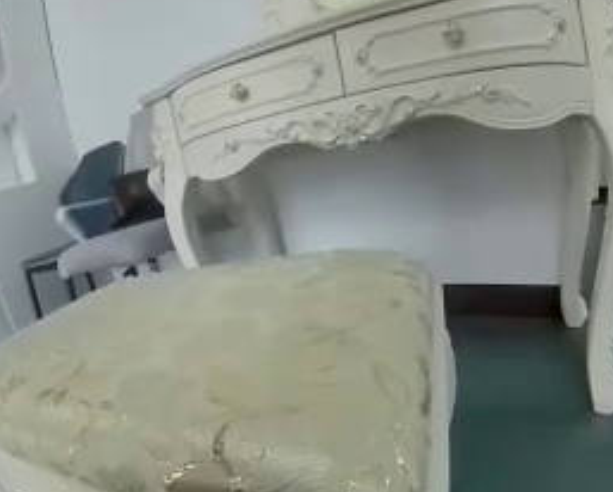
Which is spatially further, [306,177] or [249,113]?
[306,177]

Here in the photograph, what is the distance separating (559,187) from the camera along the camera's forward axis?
86.6cm

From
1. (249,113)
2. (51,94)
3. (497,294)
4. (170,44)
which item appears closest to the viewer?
(249,113)

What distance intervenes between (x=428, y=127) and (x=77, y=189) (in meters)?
1.434

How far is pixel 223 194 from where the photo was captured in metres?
1.130

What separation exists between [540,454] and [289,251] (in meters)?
0.956

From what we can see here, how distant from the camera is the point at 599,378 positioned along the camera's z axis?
545 mm

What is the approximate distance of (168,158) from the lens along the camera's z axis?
0.841 meters

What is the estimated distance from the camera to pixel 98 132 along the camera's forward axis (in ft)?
4.940

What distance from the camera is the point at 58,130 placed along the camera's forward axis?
1.537 metres

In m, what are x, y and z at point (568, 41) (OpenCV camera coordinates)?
(0.381, -0.321, 0.460)

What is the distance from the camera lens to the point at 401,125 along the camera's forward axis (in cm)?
61.6

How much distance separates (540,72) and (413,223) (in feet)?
2.001

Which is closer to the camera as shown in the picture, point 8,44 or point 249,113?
point 249,113

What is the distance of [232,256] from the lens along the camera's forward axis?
1.294m

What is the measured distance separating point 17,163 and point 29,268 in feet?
3.678

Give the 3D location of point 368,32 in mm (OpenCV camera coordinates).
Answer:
(103, -365, 595)

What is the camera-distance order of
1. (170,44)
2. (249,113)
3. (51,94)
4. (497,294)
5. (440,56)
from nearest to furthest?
(440,56)
(249,113)
(497,294)
(170,44)
(51,94)

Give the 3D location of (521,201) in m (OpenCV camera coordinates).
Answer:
(0.577, -0.139, 0.921)

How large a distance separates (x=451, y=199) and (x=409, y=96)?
48.8cm

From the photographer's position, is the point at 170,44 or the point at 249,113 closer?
the point at 249,113

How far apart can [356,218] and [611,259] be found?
72.5 cm

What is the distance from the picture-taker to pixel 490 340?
87.7cm
